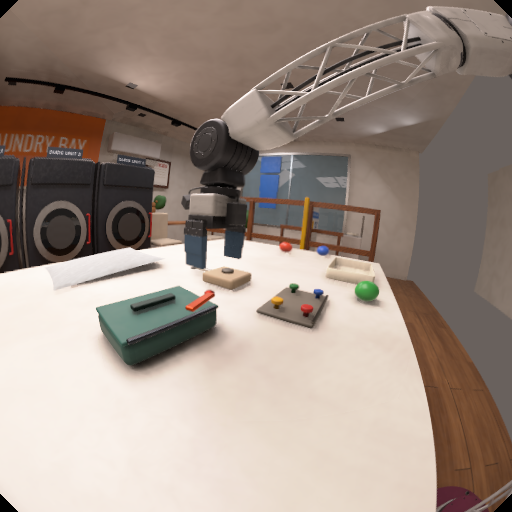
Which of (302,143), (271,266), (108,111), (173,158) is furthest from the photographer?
(173,158)

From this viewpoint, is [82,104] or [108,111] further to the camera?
[108,111]

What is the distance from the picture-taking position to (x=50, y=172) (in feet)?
4.351

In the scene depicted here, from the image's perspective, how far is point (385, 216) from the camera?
4006 millimetres

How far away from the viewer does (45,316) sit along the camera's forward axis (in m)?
0.305

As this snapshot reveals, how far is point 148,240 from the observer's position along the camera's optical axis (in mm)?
2809

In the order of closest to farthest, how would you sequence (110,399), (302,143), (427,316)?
(110,399) < (427,316) < (302,143)

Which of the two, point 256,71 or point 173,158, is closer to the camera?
point 256,71

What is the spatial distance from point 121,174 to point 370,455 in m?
3.011

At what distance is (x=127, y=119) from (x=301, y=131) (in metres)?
4.939

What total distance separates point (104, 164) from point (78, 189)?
1.494 ft

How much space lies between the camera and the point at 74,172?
1.590 m

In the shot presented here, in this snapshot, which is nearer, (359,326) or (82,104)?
(359,326)

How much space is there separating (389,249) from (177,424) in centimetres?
496.1

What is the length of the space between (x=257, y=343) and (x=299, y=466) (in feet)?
0.846

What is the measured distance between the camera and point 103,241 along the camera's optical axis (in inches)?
85.05

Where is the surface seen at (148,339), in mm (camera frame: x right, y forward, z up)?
(-172, 288, -134)

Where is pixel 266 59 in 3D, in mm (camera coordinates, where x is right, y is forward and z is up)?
(126, 1750, 2367)

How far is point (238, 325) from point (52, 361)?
395 millimetres

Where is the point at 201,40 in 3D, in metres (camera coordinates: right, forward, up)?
(-0.596, 1.374, 2.356)

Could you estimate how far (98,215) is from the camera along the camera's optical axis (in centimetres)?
204.1

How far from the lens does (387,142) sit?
349.7 centimetres

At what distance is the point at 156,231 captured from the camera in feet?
10.499
